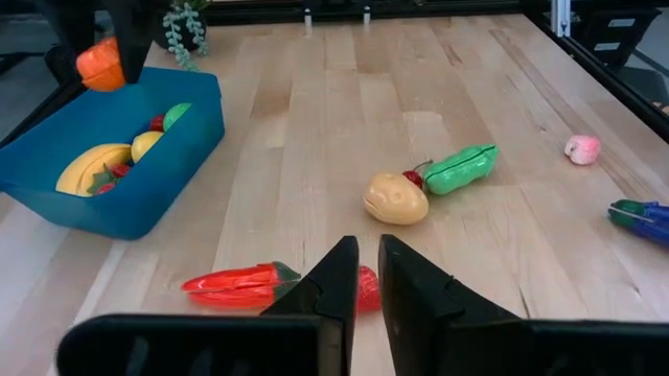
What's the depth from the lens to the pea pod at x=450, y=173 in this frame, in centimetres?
Maybe 30.2 cm.
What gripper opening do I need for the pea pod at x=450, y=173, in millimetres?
Roughly 30 mm.
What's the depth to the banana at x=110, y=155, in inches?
Somewhere near 13.1 in.
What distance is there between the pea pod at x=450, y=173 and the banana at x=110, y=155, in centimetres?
Just about 32.8 cm.
